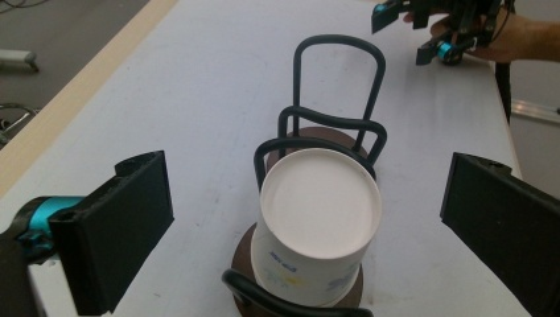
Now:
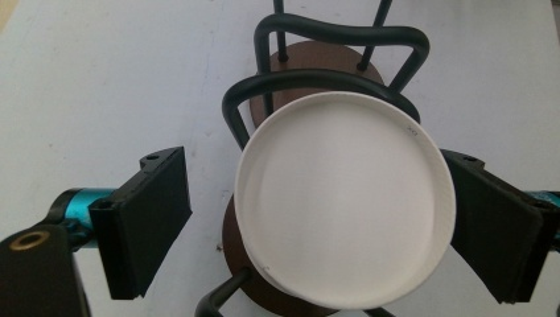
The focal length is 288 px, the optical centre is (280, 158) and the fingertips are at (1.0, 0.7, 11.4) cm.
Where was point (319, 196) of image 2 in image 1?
[307, 207]
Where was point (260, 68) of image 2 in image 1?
[279, 136]
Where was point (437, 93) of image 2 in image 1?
[415, 175]
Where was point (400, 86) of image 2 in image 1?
[373, 160]
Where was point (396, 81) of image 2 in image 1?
[370, 156]
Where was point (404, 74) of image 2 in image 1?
[375, 152]
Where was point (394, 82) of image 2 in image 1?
[369, 156]
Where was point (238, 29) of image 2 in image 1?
[264, 113]
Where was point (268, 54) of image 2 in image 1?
[286, 132]
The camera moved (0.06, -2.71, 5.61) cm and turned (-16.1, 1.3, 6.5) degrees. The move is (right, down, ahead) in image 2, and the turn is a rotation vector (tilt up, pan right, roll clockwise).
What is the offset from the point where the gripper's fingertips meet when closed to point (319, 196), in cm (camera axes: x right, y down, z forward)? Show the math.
Match in image 1: (307, 207)
Lens distortion: small
With the camera's turn undone = (307, 207) rotated by (16.1, -1.3, -6.5) degrees = (301, 123)
Parallax in y = 123 − 196 = -73 px
Pixels from centre = 123 − 158 = -35 px
Depth = (focal length × move down − pixels from centre × move ahead) ÷ parallax = (288 × (-2.71) − (-35) × 5.61) ÷ (-73) = (-780.48 − (-196.35)) ÷ (-73) = -584.13 ÷ (-73) = 8.0 cm
Right of the camera = (x − centre x) × depth ÷ focal length = (319 − 280) × 8.0 ÷ 288 = 1.1 cm
Down from the camera = (y − centre y) × depth ÷ focal length = (196 − 158) × 8.0 ÷ 288 = 1.1 cm
From the fingertips = (right, down, depth) − fingertips = (1.1, 1.1, 8.0) − (1.0, 0.7, 11.4) = (0.1, 0.4, -3.4) cm
Between the fingers? maybe
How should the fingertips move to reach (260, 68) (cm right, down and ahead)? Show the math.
Match in image 1: (279, 136)
Lens distortion: small, but there's too little parallax to triangulate reliably
Estimated depth ≈ 13.4 cm
Right of the camera = (x − centre x) × depth ÷ focal length = (260 − 280) × 13.4 ÷ 288 = -0.9 cm
Down from the camera = (y − centre y) × depth ÷ focal length = (68 − 158) × 13.4 ÷ 288 = -4.2 cm
From the fingertips = (right, down, depth) − fingertips = (-0.9, -4.2, 13.4) − (1.0, 0.7, 11.4) = (-1.9, -4.9, 2.0) cm
Between the fingers? no
